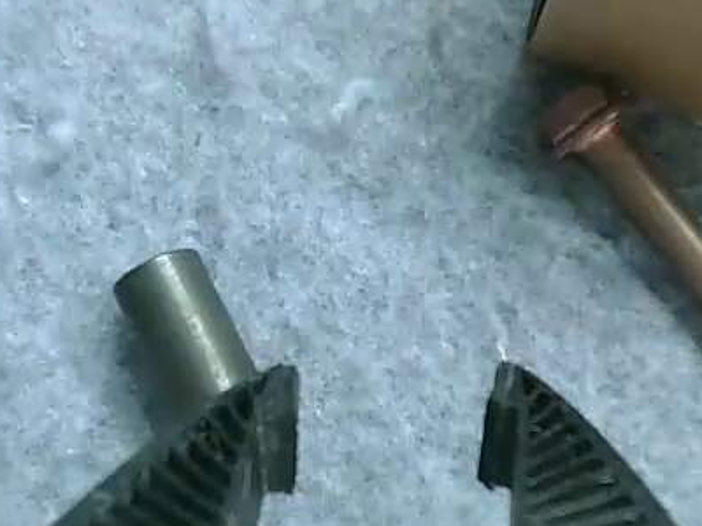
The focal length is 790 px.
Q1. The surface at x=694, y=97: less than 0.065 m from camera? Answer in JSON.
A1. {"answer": false}

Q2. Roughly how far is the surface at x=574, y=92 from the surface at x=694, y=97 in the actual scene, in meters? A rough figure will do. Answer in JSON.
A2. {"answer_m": 0.02}

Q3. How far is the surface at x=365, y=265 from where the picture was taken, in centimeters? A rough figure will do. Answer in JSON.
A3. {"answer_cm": 16}

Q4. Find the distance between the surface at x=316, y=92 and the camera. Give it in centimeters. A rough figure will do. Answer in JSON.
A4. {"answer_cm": 17}

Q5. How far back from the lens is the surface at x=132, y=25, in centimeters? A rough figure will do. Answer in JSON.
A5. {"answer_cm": 17}

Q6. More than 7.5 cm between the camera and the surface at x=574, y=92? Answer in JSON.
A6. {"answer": true}

